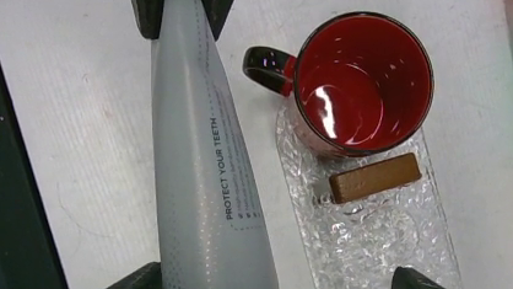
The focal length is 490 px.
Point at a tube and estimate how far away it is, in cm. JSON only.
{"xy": [220, 281], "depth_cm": 11.9}
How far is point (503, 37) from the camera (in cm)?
39.9
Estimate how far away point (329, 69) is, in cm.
37.2
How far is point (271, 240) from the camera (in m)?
0.387
